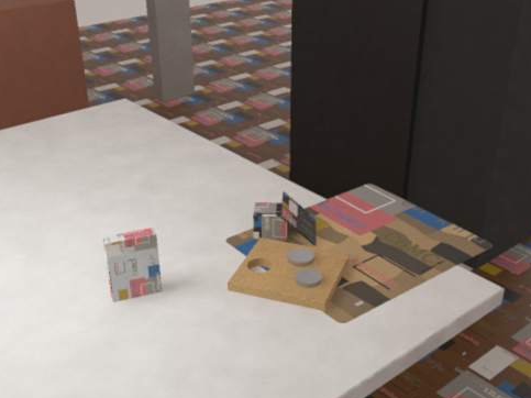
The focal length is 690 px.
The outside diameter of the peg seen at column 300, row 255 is 3.8cm.
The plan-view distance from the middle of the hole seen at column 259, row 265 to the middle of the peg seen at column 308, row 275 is 7.8cm.
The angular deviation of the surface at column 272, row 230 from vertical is 0 degrees.
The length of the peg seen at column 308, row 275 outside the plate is 0.8cm.
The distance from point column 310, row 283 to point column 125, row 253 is 25.1cm.
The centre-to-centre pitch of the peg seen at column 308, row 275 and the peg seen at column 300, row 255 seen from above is 5.3cm.
